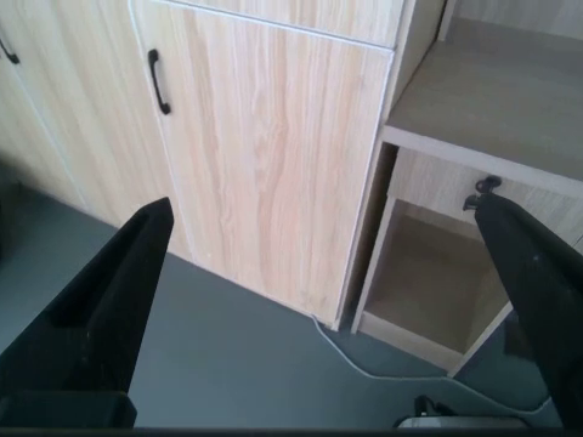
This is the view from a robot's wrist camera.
The camera is separated from pixel 431,389 by 96 centimetres.
The depth of pixel 227,290 is 111 centimetres.
As the crow flies, pixel 432,296 to pixel 431,389 is 22 centimetres.
Pixel 248,64 appears at a camera distance of 58 centimetres.
From the viewpoint of this photo, pixel 75,186 is 107 centimetres away.
The estimated depth of pixel 432,296 from the camera is 100 centimetres.
Looking through the camera, pixel 303,397 is about 94 centimetres away.
The range from the camera to pixel 401,393 is 95 centimetres.
